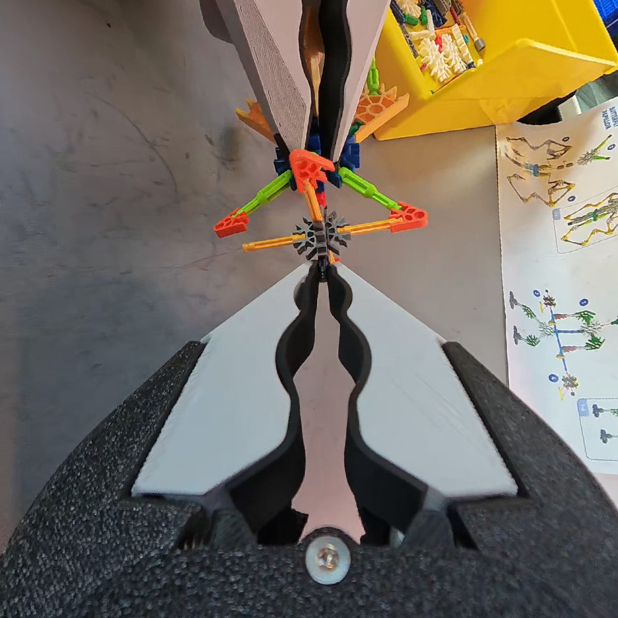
<question>am i right that the spot at (422, 298) is further from camera than the yellow bin at (532, 8)</question>
<answer>no</answer>
<question>Tell me the distance between the camera and the spot at (515, 91). Reply in plain English.</question>
<answer>Its depth is about 28.6 centimetres.</answer>
<question>If I'm looking through this camera, how far away is the spot at (573, 244)? Reply in plain English.</question>
<answer>Its depth is about 35.0 centimetres.</answer>
<question>how far between the spot at (573, 244) and the spot at (515, 91)
Reply in plain English.</question>
<answer>About 15.2 centimetres apart.</answer>
<question>Range to the spot at (121, 241)? Reply in plain English.</question>
<answer>15.4 centimetres from the camera.</answer>
